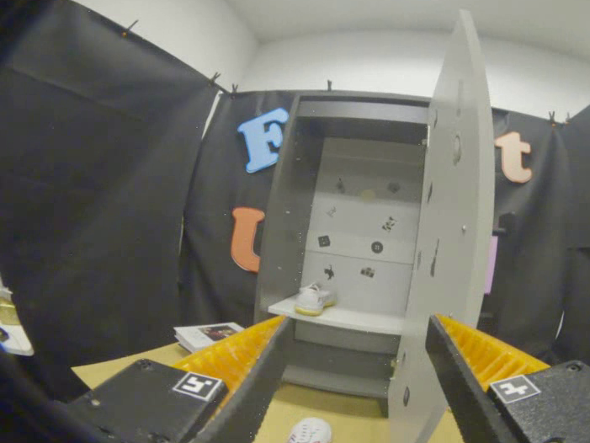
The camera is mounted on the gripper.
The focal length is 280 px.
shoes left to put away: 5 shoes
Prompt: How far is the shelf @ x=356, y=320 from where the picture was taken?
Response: 322 mm.

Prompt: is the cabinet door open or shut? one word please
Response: open

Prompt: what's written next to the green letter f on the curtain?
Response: the letter f is actually blue, not green.

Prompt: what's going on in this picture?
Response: a gripper with orange fingers is facing a grey cabinet with shoes in and near it, in front of black curtains with big colourful letters on them.

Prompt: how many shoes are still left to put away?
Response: 5 shoes

